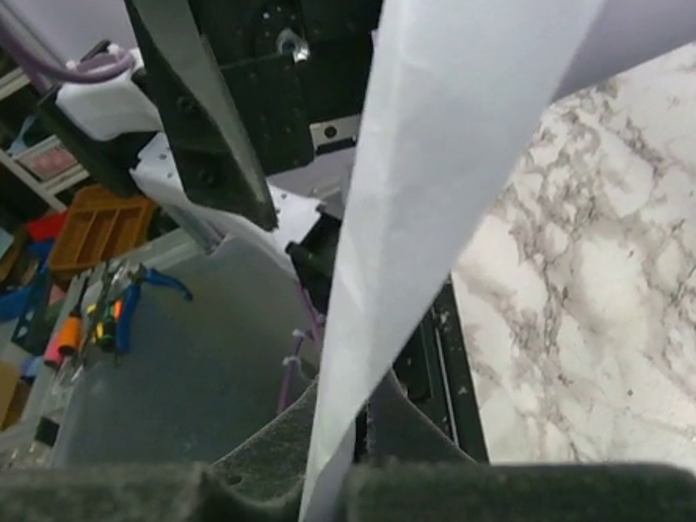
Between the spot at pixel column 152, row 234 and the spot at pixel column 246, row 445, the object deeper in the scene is the spot at pixel column 152, row 234.
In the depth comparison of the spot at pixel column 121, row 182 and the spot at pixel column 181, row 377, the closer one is the spot at pixel column 121, row 182.
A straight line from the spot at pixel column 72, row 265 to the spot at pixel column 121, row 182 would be 1741 millimeters long.
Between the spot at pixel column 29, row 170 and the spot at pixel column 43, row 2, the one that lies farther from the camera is the spot at pixel column 29, row 170.
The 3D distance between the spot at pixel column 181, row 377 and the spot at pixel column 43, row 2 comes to 437 millimeters.
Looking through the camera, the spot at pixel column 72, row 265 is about 2182 millimeters away.
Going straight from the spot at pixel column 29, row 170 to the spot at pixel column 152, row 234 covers 625 millimeters.
